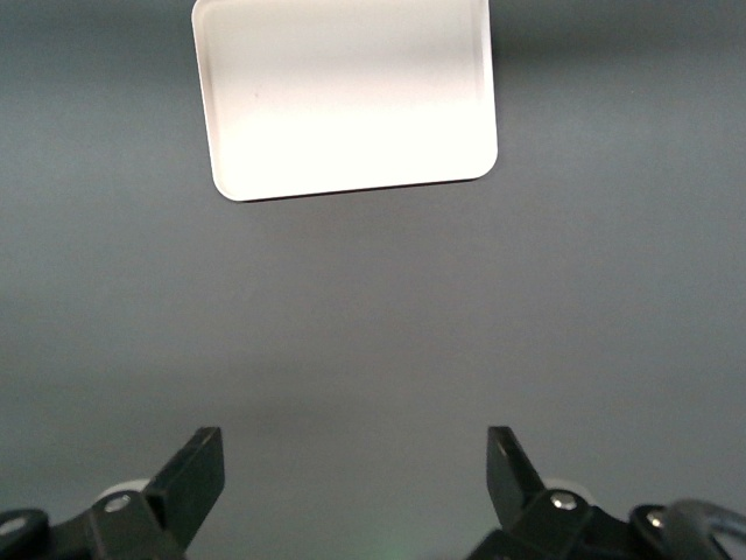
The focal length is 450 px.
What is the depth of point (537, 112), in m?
0.588
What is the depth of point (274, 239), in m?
0.615
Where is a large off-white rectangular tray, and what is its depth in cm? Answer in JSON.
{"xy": [330, 96], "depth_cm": 58.6}
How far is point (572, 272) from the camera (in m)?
0.619
